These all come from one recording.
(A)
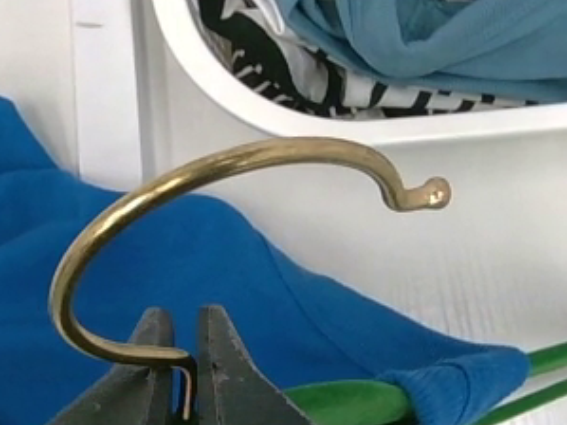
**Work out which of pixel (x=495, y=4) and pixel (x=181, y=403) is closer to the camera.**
pixel (x=181, y=403)

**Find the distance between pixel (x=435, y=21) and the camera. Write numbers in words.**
thirty-one centimetres

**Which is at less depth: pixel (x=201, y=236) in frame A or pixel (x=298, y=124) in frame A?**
pixel (x=298, y=124) in frame A

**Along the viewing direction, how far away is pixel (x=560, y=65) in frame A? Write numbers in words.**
thirty centimetres

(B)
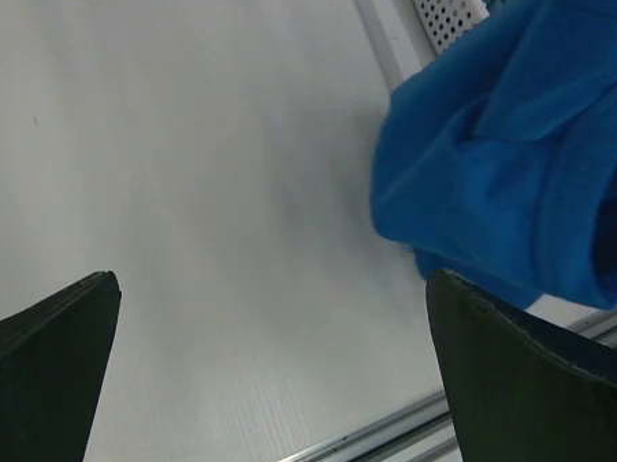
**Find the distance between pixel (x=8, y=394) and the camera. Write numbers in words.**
nine centimetres

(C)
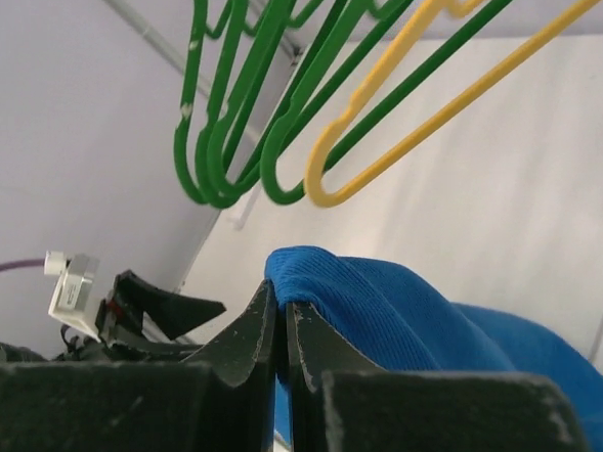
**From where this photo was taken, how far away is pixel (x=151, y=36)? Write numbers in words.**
seventy-four centimetres

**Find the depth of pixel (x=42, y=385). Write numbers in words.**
three centimetres

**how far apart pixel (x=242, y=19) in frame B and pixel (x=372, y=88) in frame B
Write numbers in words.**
fourteen centimetres

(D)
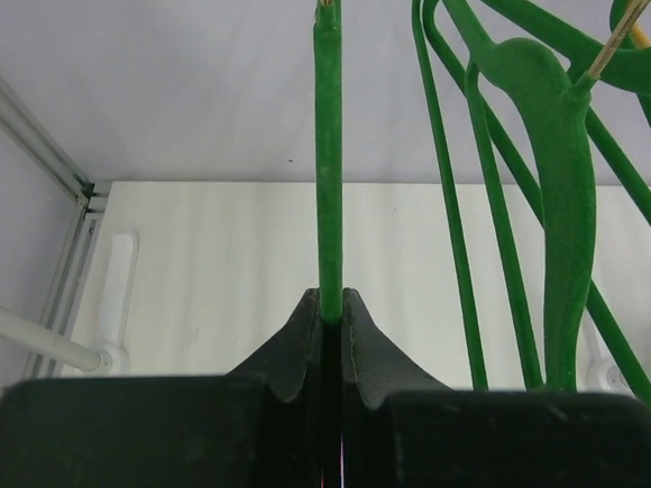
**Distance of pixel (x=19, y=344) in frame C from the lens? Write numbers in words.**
seventy centimetres

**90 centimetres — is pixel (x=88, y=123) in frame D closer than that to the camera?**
yes

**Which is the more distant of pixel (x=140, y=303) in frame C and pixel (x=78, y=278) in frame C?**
pixel (x=140, y=303) in frame C

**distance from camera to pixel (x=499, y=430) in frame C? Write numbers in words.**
three centimetres

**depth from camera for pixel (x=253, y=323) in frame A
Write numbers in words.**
thirty-one centimetres

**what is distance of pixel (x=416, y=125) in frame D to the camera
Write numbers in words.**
fifty-eight centimetres

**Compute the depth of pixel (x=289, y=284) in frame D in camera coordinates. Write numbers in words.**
sixty-one centimetres

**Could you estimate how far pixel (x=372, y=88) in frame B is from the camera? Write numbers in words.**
fifty-one centimetres

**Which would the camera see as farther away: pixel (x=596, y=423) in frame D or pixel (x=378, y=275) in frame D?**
pixel (x=378, y=275) in frame D

